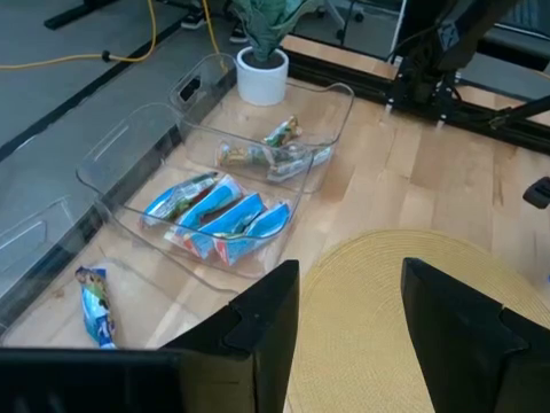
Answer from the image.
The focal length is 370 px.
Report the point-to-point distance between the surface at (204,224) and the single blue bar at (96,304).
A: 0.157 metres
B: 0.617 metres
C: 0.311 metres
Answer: A
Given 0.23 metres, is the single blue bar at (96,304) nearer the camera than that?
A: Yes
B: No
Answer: B
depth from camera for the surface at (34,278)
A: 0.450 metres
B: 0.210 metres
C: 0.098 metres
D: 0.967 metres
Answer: A
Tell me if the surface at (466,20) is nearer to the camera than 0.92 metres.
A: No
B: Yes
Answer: B
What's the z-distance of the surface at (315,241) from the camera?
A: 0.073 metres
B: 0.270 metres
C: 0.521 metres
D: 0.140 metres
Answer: C
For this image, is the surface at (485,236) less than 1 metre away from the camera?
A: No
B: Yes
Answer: B
